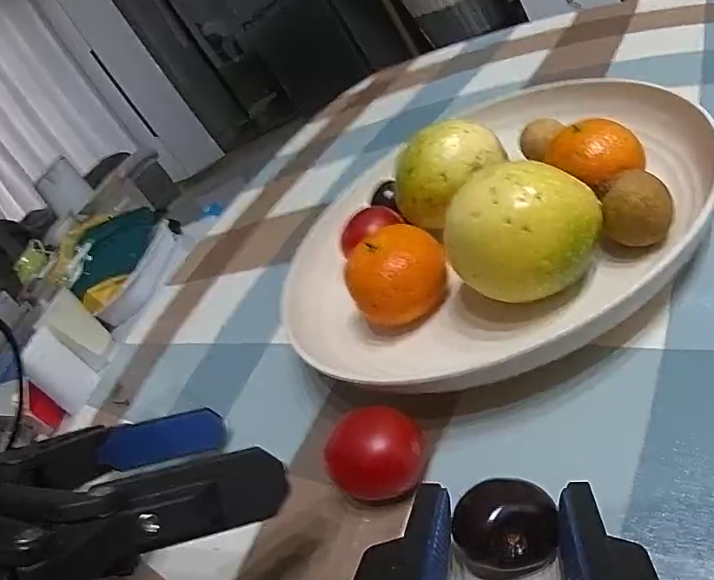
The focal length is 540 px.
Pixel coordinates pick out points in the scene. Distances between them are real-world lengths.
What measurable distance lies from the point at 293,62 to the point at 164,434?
9.028 ft

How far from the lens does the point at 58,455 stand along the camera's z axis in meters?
0.158

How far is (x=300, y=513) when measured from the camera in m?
0.198

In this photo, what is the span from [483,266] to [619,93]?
15.2cm

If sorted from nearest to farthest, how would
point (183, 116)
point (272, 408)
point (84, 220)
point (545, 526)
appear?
point (545, 526), point (272, 408), point (84, 220), point (183, 116)

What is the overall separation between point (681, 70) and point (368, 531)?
0.334 metres

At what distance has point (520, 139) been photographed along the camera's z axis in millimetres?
267

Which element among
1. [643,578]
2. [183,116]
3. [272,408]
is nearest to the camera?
[643,578]

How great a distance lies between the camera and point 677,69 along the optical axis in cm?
29.3

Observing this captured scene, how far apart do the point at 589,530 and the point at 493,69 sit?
18.19 inches

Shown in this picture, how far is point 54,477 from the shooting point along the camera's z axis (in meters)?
0.153

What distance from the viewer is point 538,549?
0.112 meters

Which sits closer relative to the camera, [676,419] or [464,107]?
[676,419]

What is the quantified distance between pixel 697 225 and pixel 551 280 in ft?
0.177

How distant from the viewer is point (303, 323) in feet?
0.830

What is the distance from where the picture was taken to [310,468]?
21.4 centimetres

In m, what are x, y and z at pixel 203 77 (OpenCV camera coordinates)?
(-1.061, -1.378, 3.198)

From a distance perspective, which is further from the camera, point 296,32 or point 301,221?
point 296,32

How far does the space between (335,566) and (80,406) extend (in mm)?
797

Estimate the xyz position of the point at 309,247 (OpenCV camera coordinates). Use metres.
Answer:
(-0.027, -0.023, 0.294)

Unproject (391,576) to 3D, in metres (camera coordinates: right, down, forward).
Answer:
(0.004, 0.052, 0.087)

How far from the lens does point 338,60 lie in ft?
8.122

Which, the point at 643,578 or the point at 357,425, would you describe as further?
the point at 357,425
